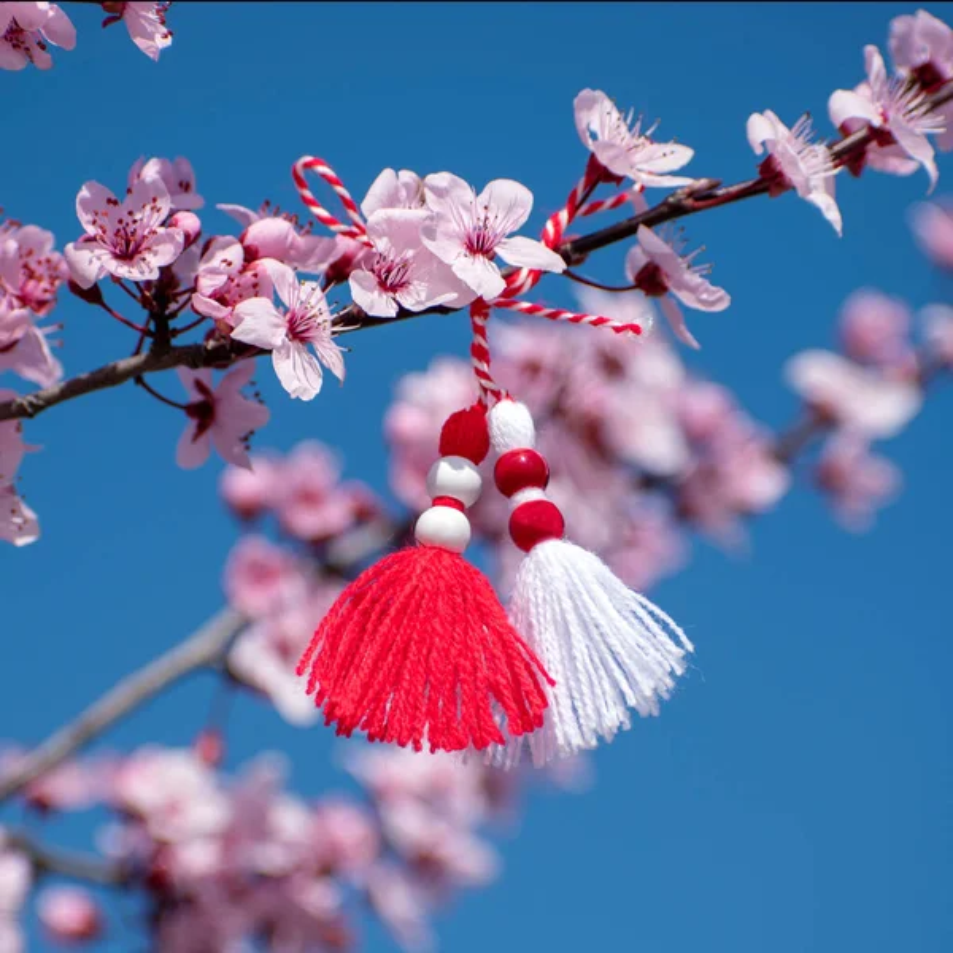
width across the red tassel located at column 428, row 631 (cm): 3.2
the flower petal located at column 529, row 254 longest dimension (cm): 1.1
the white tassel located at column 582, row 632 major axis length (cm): 5.4
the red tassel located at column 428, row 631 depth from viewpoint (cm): 23.8
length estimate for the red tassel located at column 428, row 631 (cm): 5.2
